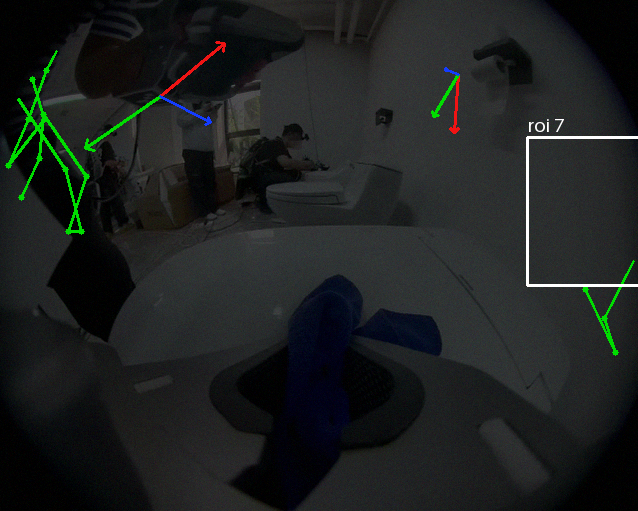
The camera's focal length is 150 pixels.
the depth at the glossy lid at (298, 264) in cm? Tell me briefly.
21.0 cm or so.

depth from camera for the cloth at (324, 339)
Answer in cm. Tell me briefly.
It's 8.8 cm away.

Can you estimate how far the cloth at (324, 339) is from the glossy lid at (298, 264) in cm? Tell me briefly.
The distance is about 13.3 cm.

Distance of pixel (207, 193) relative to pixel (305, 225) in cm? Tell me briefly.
It comes to 146.7 cm.

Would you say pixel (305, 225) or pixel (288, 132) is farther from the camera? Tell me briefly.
Pixel (288, 132) is further.

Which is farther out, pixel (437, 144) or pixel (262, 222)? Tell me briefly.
Farther: pixel (262, 222)

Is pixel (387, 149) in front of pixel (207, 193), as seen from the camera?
Yes

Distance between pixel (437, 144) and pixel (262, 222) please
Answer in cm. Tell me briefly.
Close to 154.5 cm.

